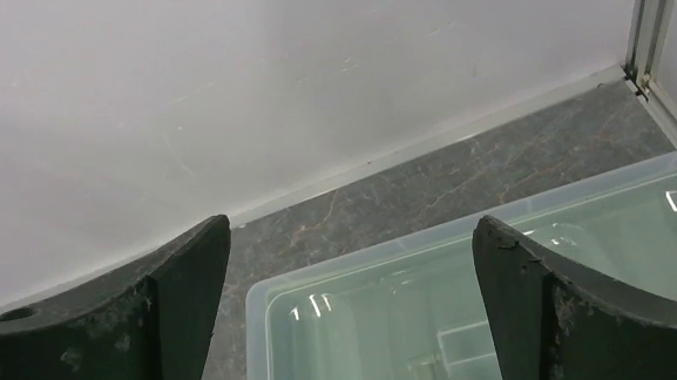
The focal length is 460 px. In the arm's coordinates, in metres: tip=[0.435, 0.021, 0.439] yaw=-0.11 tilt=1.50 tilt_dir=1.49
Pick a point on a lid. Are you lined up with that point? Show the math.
Lid: at (372, 358)
Spot straight below the gripper: (464, 361)
Gap right in the picture ≈ -0.067 m
Gap up in the picture ≈ 0.009 m
Picture right, in the arm's axes = (cos(yaw), sin(yaw)) = (cos(-0.11), sin(-0.11)) = (0.994, -0.110)
Picture up, in the arm's axes = (-sin(yaw), cos(yaw)) = (0.110, 0.994)
Move = gap right * picture right + gap up * picture up = -0.067 * (0.994, -0.110) + 0.009 * (0.110, 0.994) = (-0.066, 0.016) m
Goal = tip + move = (0.435, 0.021) + (-0.066, 0.016) = (0.369, 0.037) m
Distance to move = sqrt((-0.066)^2 + 0.016^2) = 0.068 m
Lined up (within 0.02 m)? 0.068 >= 0.02, so no
